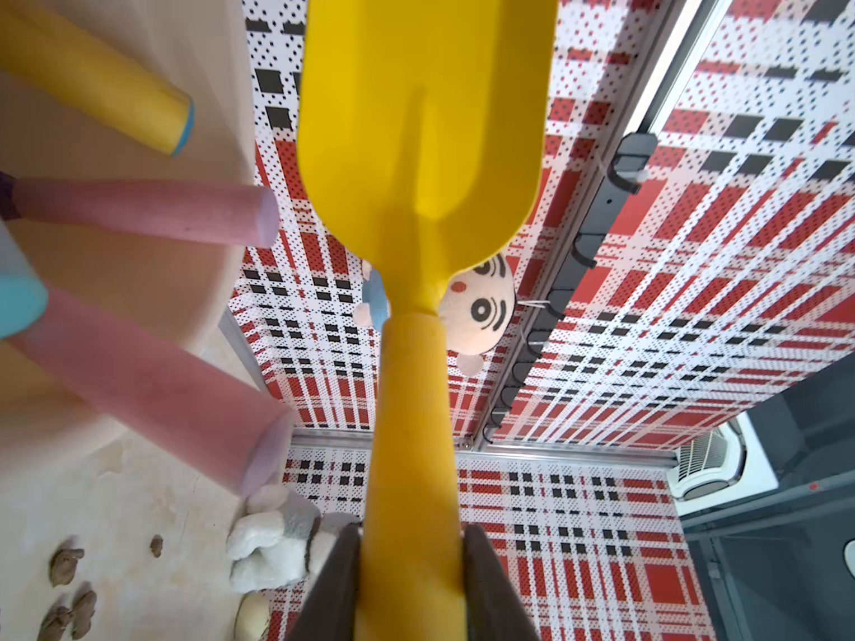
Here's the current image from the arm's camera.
Counting pixel columns from the left edge, does the yellow hand trowel seen at 423,75 sit in a lower-numbered column than the pink handle seen at 166,208? Format: JSON
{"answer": "no"}
If a zoomed-in crop is centered on the pink handle seen at 166,208 and I want it on the yellow hand trowel seen at 423,75 instead, which way do I slide the crop, left or right? Format: JSON
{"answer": "right"}
If rows were numbered upward starting from the bottom edge, which of the yellow hand trowel seen at 423,75 or the pink handle seen at 166,208 would be in a higher-numbered row? Format: JSON
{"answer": "the yellow hand trowel"}
